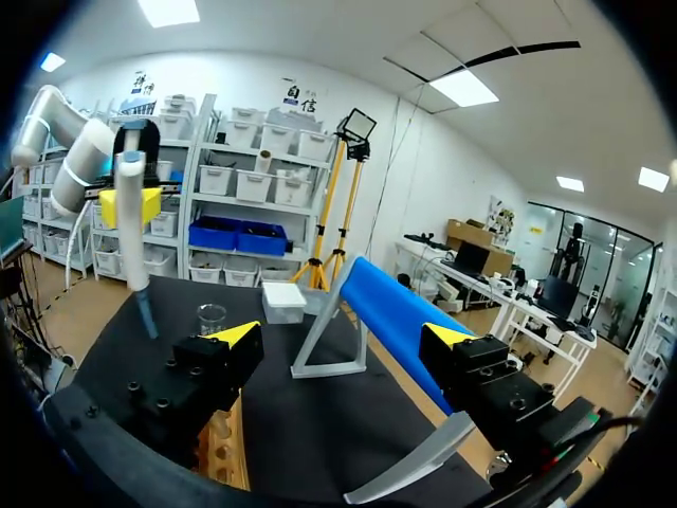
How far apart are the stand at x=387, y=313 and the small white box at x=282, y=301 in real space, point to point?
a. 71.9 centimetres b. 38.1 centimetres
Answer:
b
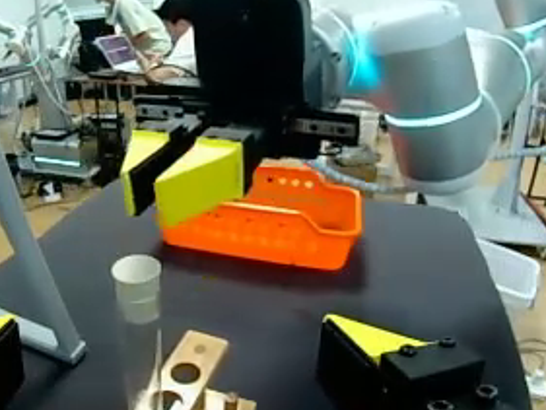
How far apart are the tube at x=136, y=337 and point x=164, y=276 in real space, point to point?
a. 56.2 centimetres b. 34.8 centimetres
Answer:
b
